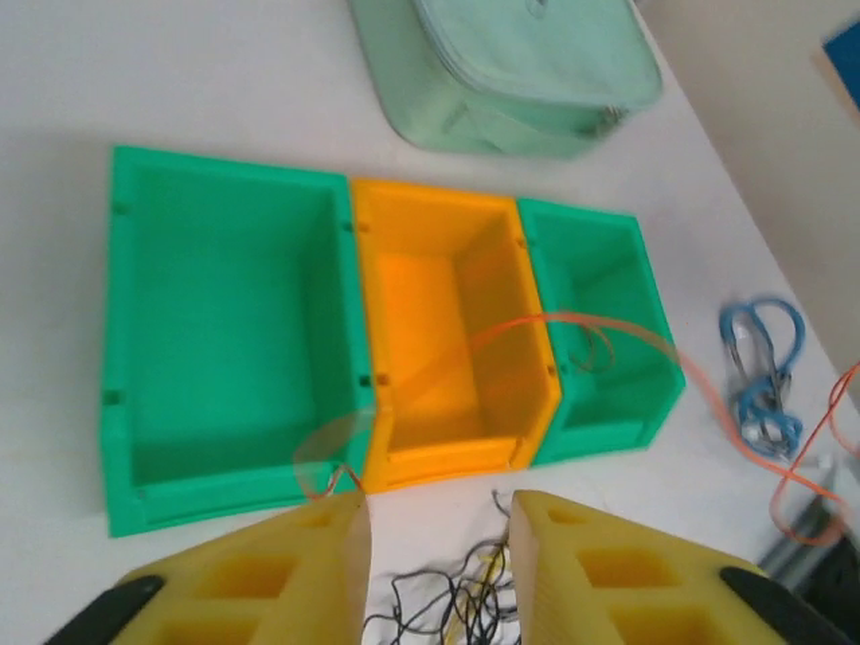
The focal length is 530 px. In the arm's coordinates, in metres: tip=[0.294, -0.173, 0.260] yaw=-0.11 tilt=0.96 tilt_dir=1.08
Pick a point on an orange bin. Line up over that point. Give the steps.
Orange bin: at (464, 406)
Where the gripper would land: (239, 543)
Error right in the image ≈ 0.143 m
Error up in the image ≈ 0.091 m
Image right, in the arm's axes = (cos(yaw), sin(yaw)) = (cos(-0.11), sin(-0.11)) = (0.994, -0.110)
Image up, in the arm's axes = (-sin(yaw), cos(yaw)) = (0.110, 0.994)
Move = error right × image right + error up × image up = 0.143 × (0.994, -0.110) + 0.091 × (0.110, 0.994) = (0.152, 0.075) m
Target = tip + move = (0.294, -0.173) + (0.152, 0.075) = (0.446, -0.098) m
Distance to move = √(0.152² + 0.075²) = 0.169 m
Already lined up (within 0.02 m)? 0.169 ≥ 0.02, so no
